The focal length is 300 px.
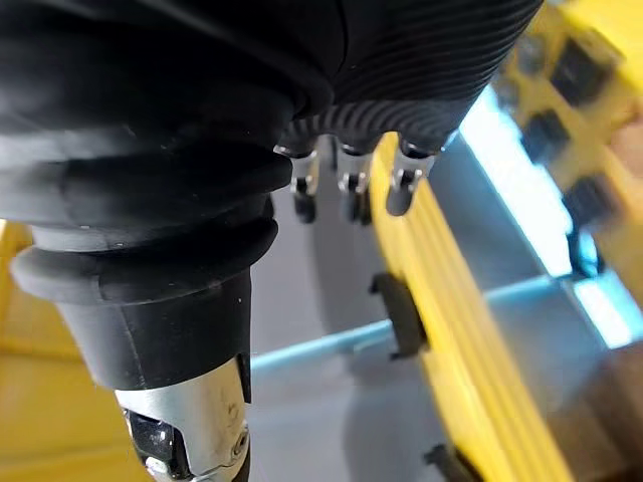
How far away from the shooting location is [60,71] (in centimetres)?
3.9

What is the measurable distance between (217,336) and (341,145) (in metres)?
0.11

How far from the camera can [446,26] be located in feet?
0.22

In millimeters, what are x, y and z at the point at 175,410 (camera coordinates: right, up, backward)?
(-37, -42, -81)

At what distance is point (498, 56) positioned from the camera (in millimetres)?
78

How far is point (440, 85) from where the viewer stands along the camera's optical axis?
0.274 feet

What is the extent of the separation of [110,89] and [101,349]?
5.6cm

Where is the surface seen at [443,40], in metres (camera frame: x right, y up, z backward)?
(0.030, 0.049, -0.070)

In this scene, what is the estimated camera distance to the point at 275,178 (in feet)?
0.22

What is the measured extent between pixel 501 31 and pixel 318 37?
0.04 metres

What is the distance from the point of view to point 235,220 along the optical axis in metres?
0.07

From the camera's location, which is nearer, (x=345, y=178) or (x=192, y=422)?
(x=192, y=422)

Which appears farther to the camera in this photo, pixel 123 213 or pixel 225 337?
pixel 225 337

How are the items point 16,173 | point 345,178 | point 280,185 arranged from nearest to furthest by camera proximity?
1. point 16,173
2. point 280,185
3. point 345,178

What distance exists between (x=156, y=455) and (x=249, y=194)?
0.08m

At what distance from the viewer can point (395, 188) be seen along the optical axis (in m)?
0.17

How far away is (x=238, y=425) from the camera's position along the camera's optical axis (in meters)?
0.10

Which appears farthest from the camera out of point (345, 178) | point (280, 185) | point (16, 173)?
point (345, 178)

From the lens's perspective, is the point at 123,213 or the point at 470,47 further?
the point at 470,47

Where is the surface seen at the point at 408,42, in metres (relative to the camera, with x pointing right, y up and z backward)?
(0.021, 0.047, -0.068)

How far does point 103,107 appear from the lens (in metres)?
0.04

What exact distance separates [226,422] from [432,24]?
115 millimetres

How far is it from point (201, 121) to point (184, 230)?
2.2 cm
